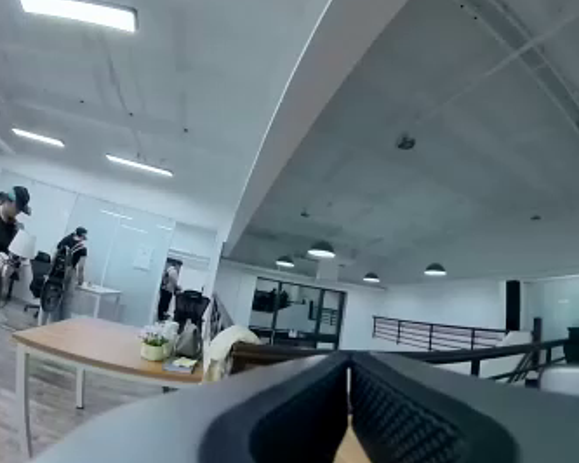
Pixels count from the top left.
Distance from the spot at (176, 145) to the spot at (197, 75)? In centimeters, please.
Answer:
187.9 cm
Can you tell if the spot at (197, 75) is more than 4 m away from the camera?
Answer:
Nope
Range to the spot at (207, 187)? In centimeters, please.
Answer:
531.8 cm
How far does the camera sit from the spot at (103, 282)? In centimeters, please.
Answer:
421.3 cm
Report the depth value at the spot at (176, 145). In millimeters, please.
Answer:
4576 mm
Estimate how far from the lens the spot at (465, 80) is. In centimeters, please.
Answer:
191.7 cm
